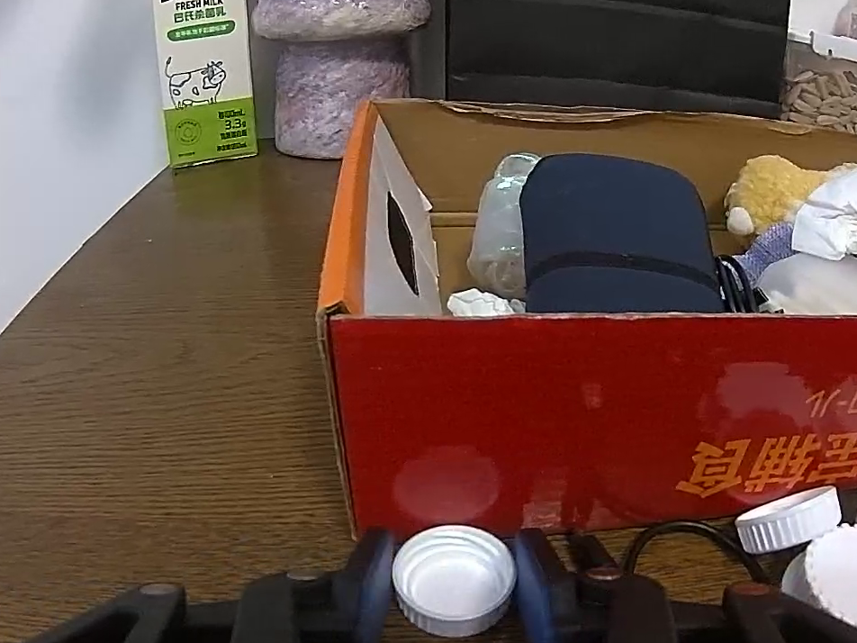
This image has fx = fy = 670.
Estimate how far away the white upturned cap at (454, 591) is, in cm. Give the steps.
Actual span: about 2.5 cm
Endpoints: (454, 525), (454, 638)
Span in pixels = 638 - 525 = 113 px
Depth = focal length * actual span / span in pixels = 670 * 2.5 / 113 = 14.8 cm
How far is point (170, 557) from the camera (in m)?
0.172
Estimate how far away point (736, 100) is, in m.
0.448
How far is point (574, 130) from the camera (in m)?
0.335
